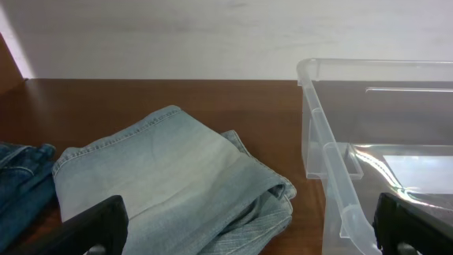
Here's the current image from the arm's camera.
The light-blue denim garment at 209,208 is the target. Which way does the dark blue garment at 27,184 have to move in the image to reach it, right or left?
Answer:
Right.
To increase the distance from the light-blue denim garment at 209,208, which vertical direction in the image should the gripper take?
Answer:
Up.
